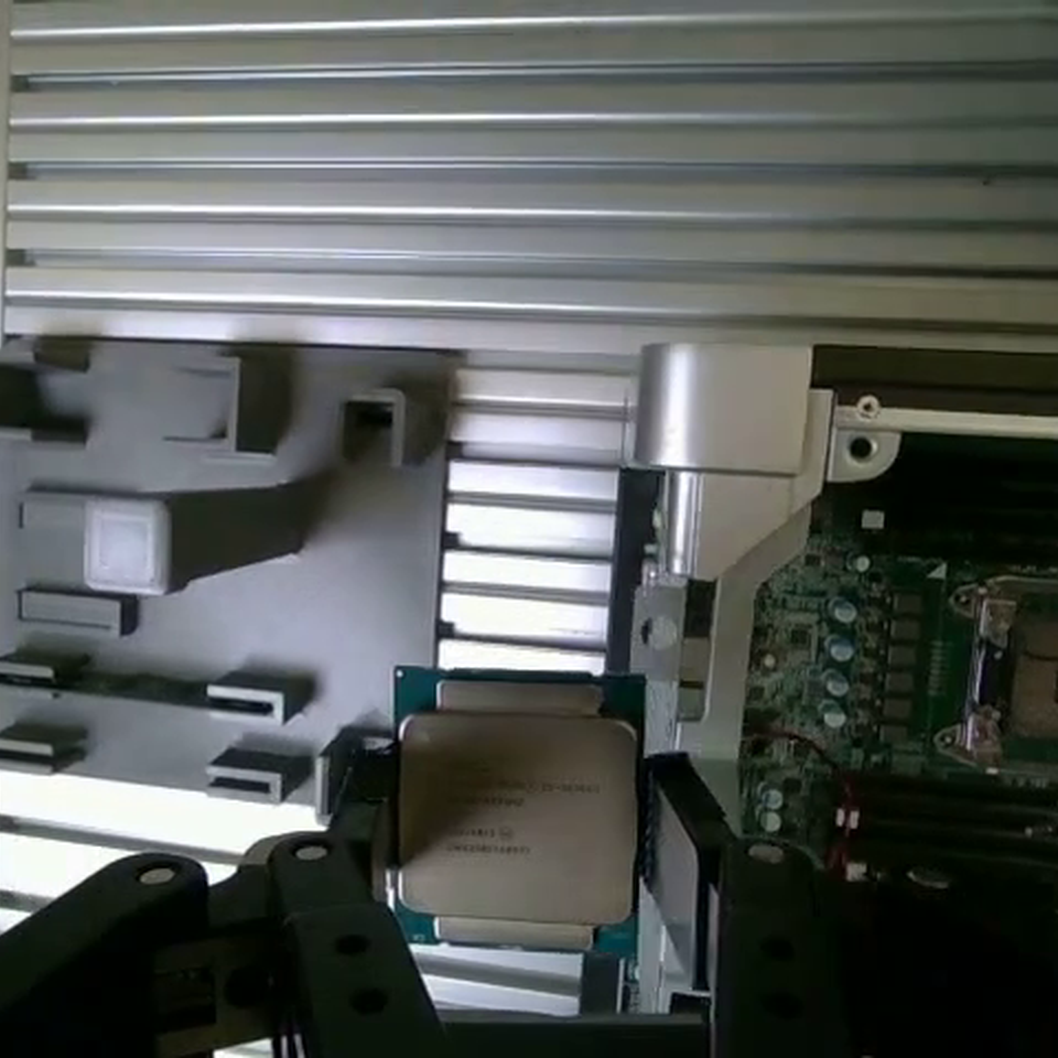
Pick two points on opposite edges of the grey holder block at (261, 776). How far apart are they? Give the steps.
Real span ≈ 4.0 cm
Endpoints: (208, 767), (299, 783)
Span in the image = √((299 − 208)² + (783 − 767)²) = 92 px
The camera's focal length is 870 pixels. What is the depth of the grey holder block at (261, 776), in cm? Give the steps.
Depth = focal length × real span ÷ span in the image = 870 × 4.0 ÷ 92 = 37.8 cm
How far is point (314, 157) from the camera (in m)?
0.375
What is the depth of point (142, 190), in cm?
39.0
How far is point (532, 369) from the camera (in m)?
0.363
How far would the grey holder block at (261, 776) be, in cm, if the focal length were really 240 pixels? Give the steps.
Depth = focal length × real span ÷ span in the image = 240 × 4.0 ÷ 92 = 10.4 cm
